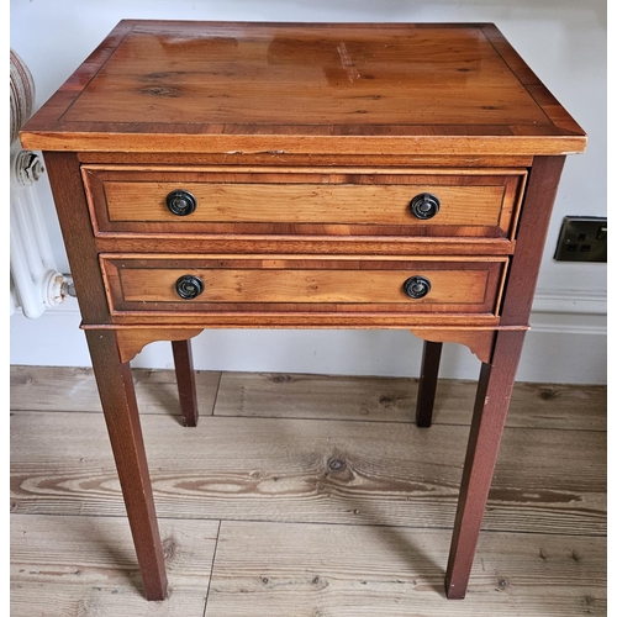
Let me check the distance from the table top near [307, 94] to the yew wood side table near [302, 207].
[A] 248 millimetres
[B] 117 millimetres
B
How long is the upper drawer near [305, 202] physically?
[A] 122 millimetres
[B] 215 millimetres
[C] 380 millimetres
C
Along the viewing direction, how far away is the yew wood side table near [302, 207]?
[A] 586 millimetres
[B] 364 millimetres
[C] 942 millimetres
C
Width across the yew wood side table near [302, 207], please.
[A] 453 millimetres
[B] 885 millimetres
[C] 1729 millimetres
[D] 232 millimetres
A
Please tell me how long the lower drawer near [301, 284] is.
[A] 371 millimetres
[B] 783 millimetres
A
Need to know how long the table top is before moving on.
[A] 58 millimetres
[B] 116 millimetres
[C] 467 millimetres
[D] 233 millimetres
C
